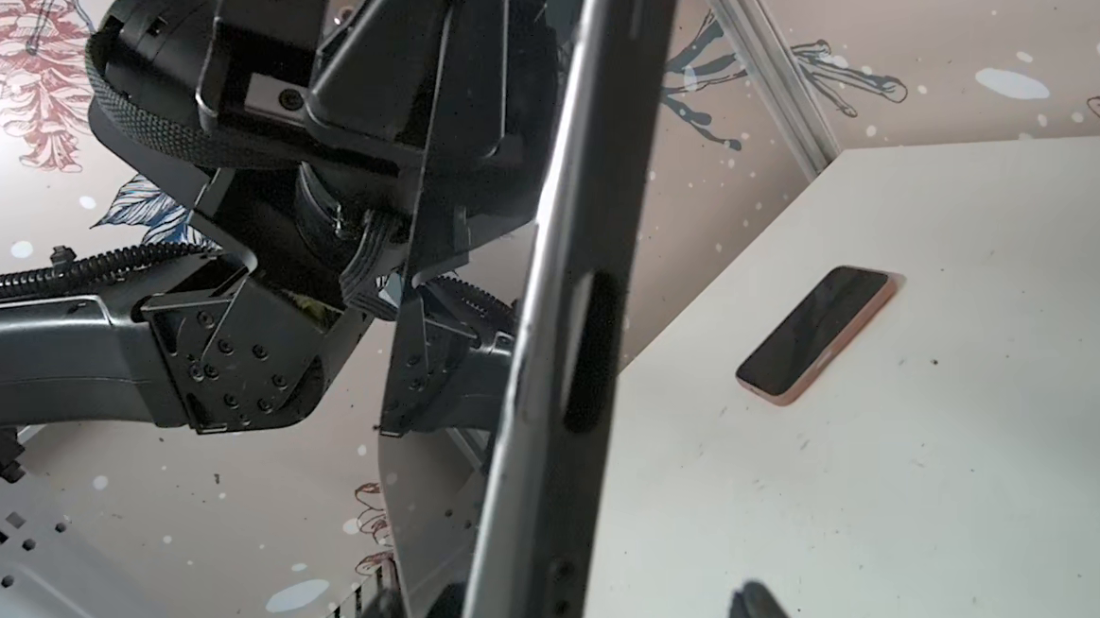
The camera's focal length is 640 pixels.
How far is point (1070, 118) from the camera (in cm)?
57.2
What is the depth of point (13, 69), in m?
0.596
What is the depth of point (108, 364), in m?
0.252
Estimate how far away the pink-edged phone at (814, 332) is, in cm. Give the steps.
Physical size ≈ 14.9 cm
Opposite edges: (757, 393), (873, 271)
Size in the image = √((873 - 757)² + (393 - 271)²) = 168 px
Depth = focal length · physical size / size in the image = 640 · 14.9 / 168 = 56.8 cm
